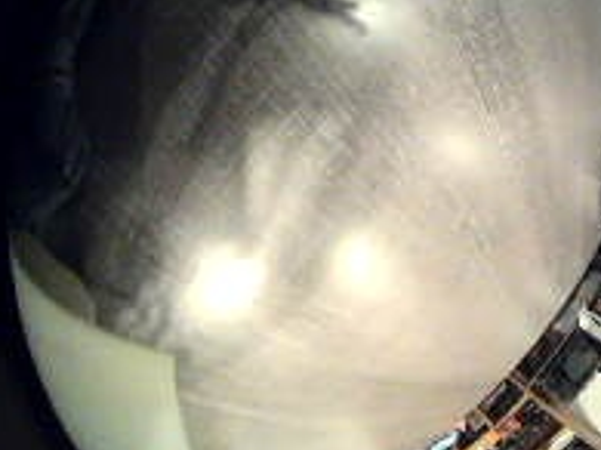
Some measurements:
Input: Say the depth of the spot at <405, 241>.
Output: 105 mm or so.
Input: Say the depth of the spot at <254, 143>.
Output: 80 mm or so.
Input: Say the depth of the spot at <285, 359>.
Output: 123 mm or so.
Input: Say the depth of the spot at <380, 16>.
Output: 63 mm or so.
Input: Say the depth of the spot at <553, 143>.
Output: 90 mm or so.
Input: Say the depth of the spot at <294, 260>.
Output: 100 mm or so.
